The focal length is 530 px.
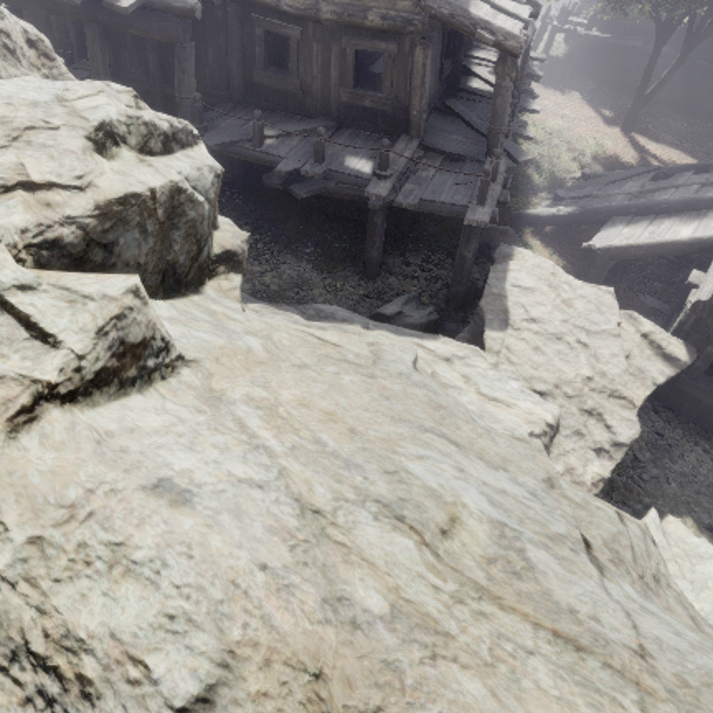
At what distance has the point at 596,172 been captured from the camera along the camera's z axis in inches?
760

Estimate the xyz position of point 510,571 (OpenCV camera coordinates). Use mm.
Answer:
(648, 905, 2256)

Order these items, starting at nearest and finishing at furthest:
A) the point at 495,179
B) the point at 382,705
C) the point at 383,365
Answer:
the point at 382,705 → the point at 383,365 → the point at 495,179

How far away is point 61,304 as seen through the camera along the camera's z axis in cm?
272

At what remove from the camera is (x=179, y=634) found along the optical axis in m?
1.61

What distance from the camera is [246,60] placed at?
13188 millimetres

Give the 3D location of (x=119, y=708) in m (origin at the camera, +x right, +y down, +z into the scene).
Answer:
(-0.65, 0.97, 1.47)

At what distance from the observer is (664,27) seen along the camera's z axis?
2167 cm

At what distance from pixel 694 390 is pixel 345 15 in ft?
36.8

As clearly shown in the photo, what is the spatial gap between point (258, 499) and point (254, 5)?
1370 centimetres

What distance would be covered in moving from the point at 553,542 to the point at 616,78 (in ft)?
115

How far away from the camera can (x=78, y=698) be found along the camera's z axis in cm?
149

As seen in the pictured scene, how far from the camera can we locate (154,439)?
238 centimetres

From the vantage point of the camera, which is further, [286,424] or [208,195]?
[208,195]

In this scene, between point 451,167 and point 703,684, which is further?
point 451,167

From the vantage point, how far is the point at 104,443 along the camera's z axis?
2.26m

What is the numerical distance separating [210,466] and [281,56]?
15.9m

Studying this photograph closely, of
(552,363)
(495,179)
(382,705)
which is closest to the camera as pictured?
(382,705)

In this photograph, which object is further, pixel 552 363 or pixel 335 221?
pixel 335 221

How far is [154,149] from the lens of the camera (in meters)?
4.92

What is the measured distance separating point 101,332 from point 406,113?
1190 centimetres

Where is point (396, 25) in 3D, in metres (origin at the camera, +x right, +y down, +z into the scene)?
(0.89, -7.35, 11.54)

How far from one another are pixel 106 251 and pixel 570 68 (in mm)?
32619
